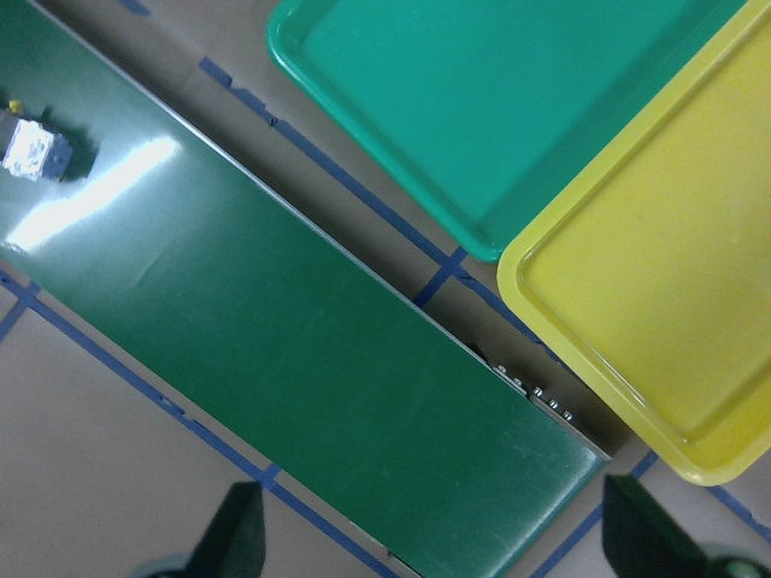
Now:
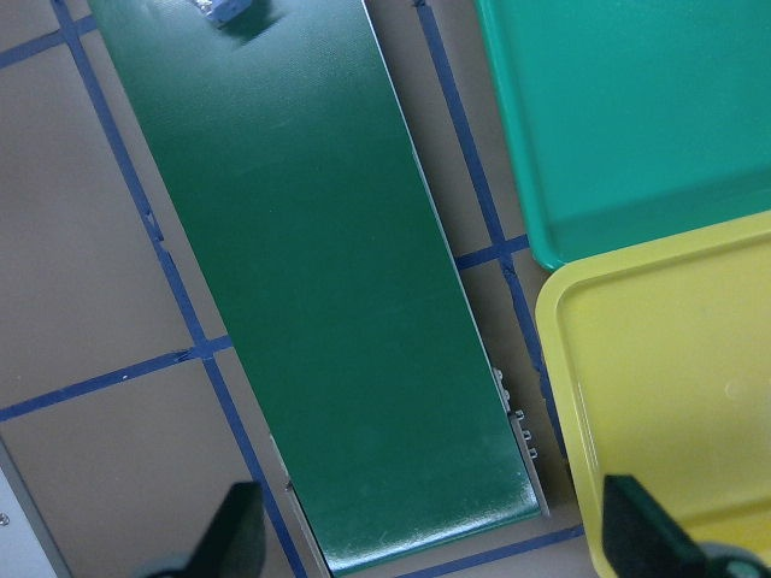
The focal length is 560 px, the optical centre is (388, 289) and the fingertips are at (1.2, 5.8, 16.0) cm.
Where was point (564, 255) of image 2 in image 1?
[497, 244]
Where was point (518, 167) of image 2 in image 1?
[420, 199]
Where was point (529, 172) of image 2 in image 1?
[431, 198]
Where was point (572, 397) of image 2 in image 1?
[579, 353]
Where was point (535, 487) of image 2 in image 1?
[586, 443]
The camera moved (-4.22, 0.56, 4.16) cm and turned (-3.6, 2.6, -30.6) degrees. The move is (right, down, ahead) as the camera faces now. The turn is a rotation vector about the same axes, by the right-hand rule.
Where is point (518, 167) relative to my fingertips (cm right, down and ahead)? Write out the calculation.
Same point in image 1: (420, 199)
Lens distortion: small
With the camera's turn undone = (420, 199) rotated by (3.6, -2.6, 30.6) degrees = (447, 187)
Parallax in x = 447 - 518 = -71 px
Pixels from centre = 447 - 388 = 59 px
Depth = (focal length * move right - pixels from centre * move ahead) / parallax = (560 * (-4.22) - 59 * 4.16) / (-71) = (-2363.2 - 245.44) / (-71) = -2608.64 / (-71) = 36.7 cm
Right of the camera = (x - centre x) * depth / focal length = (518 - 388) * 36.7 / 560 = 8.5 cm
Down from the camera = (y - centre y) * depth / focal length = (167 - 289) * 36.7 / 560 = -8.0 cm
Offset = (right, down, depth) - fingertips = (8.5, -8.0, 36.7) - (1.2, 5.8, 16.0) = (7.3, -13.8, 20.7) cm
Between the fingers? no
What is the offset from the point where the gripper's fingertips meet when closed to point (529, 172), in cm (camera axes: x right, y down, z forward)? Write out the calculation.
Same point in image 1: (431, 198)
Lens distortion: small
With the camera's turn undone = (431, 198) rotated by (3.6, -2.6, 30.6) degrees = (457, 192)
Parallax in x = 457 - 529 = -72 px
Pixels from centre = 457 - 388 = 69 px
Depth = (focal length * move right - pixels from centre * move ahead) / parallax = (560 * (-4.22) - 69 * 4.16) / (-72) = (-2363.2 - 287.04) / (-72) = -2650.24 / (-72) = 36.8 cm
Right of the camera = (x - centre x) * depth / focal length = (529 - 388) * 36.8 / 560 = 9.3 cm
Down from the camera = (y - centre y) * depth / focal length = (172 - 289) * 36.8 / 560 = -7.7 cm
Offset = (right, down, depth) - fingertips = (9.3, -7.7, 36.8) - (1.2, 5.8, 16.0) = (8.1, -13.5, 20.8) cm
Between the fingers? no
